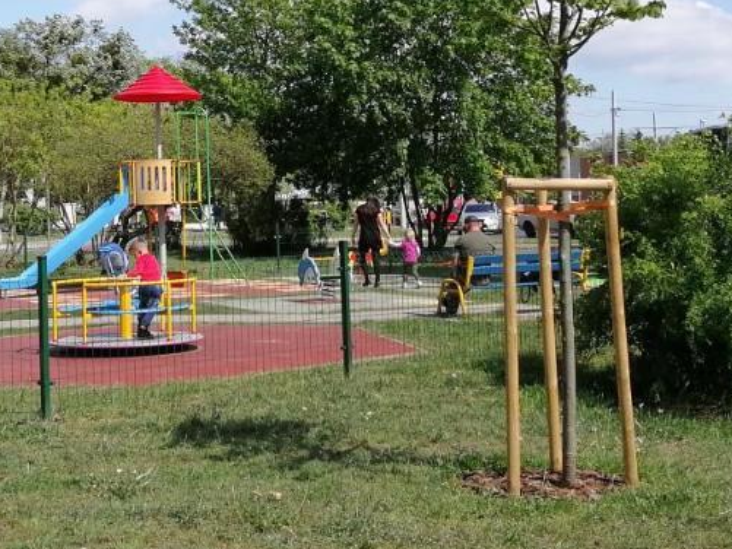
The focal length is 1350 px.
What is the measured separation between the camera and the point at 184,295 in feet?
73.8

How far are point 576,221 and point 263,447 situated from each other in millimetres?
3616

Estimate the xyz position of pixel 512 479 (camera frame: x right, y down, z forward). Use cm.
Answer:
(82, 115, 779)

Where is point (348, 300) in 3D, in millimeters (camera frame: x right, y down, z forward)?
(-176, 238, 13060)

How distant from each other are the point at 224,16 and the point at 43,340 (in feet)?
112

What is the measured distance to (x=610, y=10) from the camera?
26.3ft

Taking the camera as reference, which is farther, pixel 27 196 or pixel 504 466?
pixel 27 196

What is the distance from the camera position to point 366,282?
23.0m

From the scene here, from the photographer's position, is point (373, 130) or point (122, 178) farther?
point (373, 130)

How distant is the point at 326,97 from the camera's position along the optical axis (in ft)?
115

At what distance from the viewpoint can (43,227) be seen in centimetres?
3294

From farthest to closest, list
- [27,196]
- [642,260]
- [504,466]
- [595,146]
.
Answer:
[595,146] → [27,196] → [642,260] → [504,466]

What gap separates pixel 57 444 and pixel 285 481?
88.6 inches

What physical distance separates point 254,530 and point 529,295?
41.1 ft

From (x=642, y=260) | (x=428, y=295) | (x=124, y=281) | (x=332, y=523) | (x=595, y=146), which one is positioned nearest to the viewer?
(x=332, y=523)

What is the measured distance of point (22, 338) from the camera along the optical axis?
17.5 m

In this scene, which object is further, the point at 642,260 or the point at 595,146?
the point at 595,146

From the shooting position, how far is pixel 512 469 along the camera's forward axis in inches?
306

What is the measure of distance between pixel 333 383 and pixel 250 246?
28700 millimetres

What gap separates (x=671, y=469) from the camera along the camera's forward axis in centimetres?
841

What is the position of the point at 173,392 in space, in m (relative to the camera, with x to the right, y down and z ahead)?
(-1.75, 1.06, 12.25)

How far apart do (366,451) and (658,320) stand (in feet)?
9.55

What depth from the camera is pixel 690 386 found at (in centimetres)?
1069
